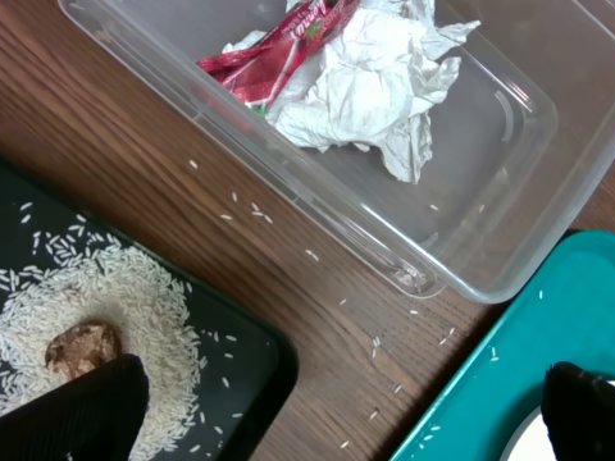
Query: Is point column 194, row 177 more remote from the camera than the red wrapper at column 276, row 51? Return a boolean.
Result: true
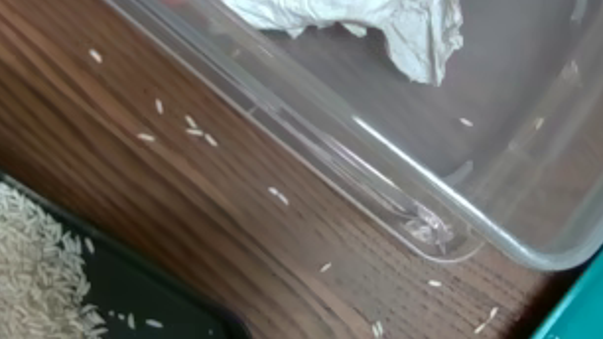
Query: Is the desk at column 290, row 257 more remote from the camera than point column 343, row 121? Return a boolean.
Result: true
